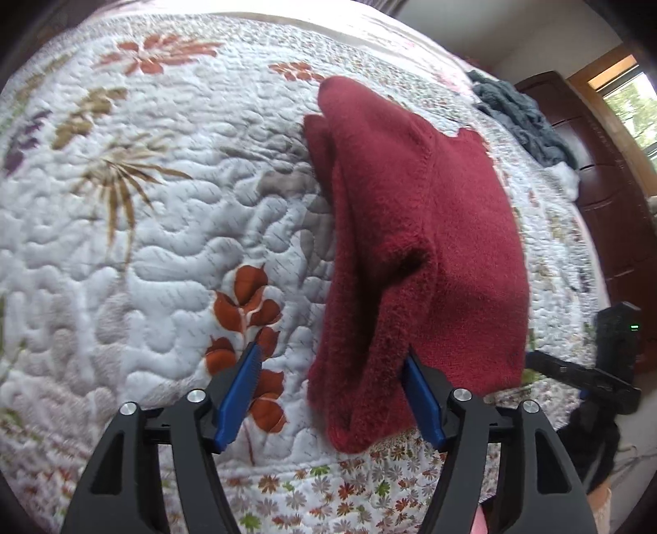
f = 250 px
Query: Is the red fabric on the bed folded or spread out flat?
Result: Folded
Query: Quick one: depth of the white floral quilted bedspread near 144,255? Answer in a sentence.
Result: The distance between the camera and the white floral quilted bedspread near 144,255 comes out to 11.1 cm.
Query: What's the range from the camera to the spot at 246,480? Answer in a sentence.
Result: The estimated depth of the spot at 246,480 from the camera is 10.8 cm.
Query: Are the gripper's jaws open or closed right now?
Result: They are open.
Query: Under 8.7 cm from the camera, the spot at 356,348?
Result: no
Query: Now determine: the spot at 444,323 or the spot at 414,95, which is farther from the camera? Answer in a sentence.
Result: In this photo, of the spot at 444,323 and the spot at 414,95, the more distant one is the spot at 414,95.
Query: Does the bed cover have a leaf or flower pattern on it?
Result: Yes, it has leaves and flowers printed on it.
